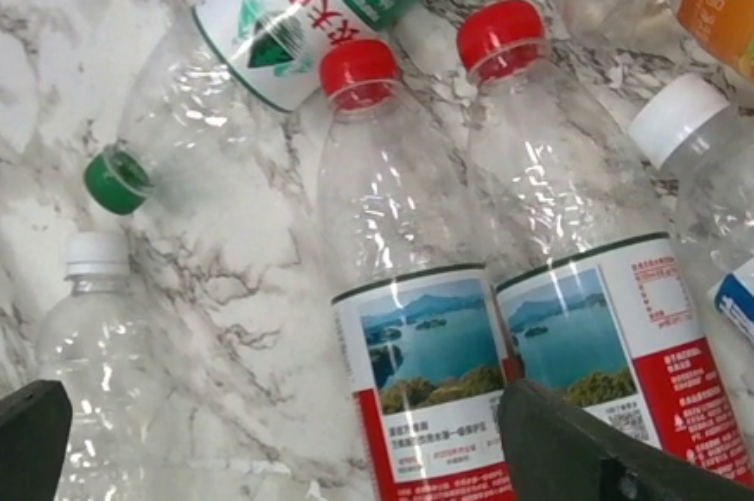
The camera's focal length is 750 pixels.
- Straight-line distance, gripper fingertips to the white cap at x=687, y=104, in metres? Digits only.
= 0.181
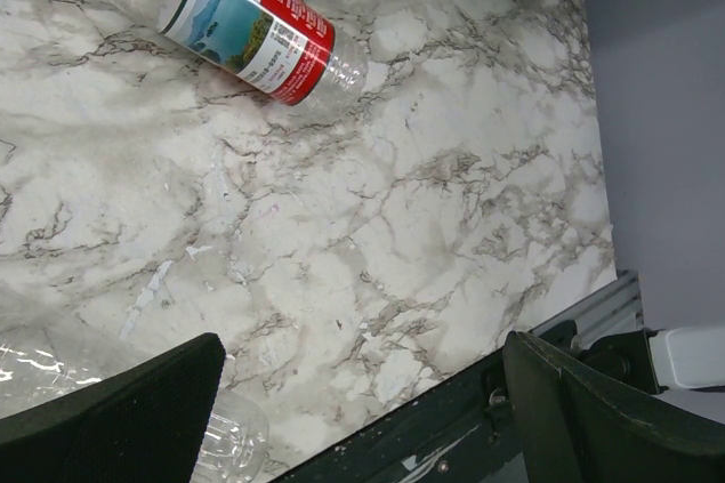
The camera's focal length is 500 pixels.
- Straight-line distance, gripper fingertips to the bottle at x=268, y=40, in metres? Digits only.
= 0.232
